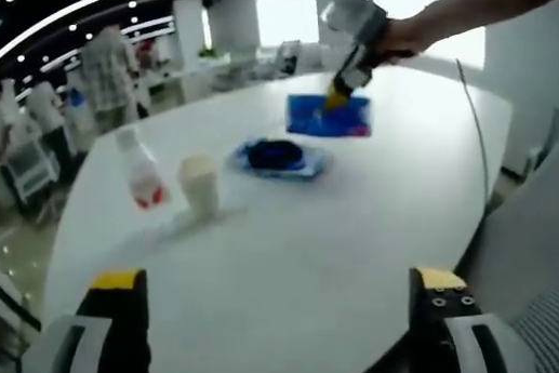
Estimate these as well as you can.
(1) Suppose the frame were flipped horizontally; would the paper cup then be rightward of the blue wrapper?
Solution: yes
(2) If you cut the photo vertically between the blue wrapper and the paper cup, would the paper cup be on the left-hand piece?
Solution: yes
